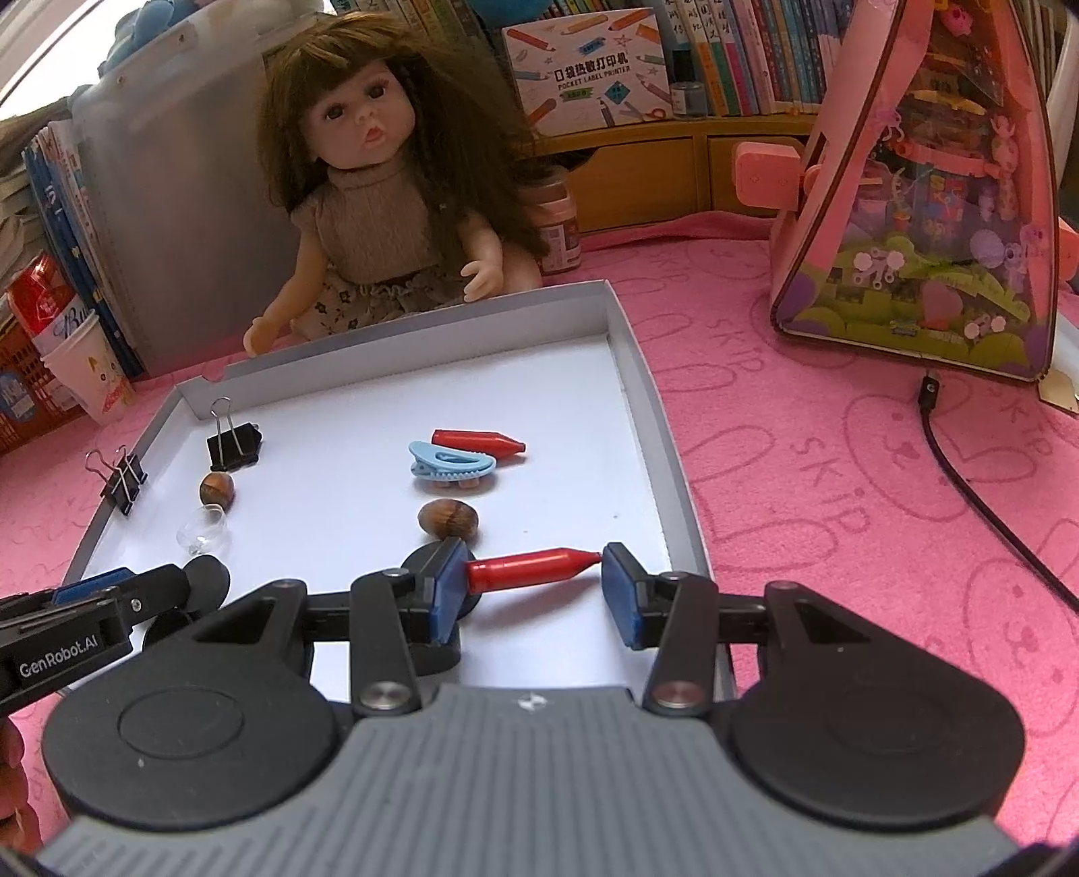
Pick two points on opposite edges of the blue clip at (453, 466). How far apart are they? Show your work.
Actual span ≈ 3.4 cm
Edges: (415, 459), (489, 473)
Span in the image = sqrt((489 - 415)^2 + (473 - 459)^2) = 75 px
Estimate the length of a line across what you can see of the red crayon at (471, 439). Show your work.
Actual span ≈ 4.3 cm
Edges: (434, 431), (523, 452)
Span in the image = sqrt((523 - 434)^2 + (452 - 431)^2) = 91 px
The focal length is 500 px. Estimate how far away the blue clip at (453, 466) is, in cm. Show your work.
Distance from the camera = focal length * actual span / span in the image = 500 * 3.4 / 75 = 22.7 cm
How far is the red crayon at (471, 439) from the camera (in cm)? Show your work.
Distance from the camera = focal length * actual span / span in the image = 500 * 4.3 / 91 = 23.6 cm
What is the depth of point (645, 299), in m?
0.309
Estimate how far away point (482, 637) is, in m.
0.166
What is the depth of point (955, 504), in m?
0.157
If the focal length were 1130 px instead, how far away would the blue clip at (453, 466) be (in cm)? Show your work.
Distance from the camera = focal length * actual span / span in the image = 1130 * 3.4 / 75 = 51.2 cm
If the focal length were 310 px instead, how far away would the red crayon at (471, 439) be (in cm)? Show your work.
Distance from the camera = focal length * actual span / span in the image = 310 * 4.3 / 91 = 14.6 cm
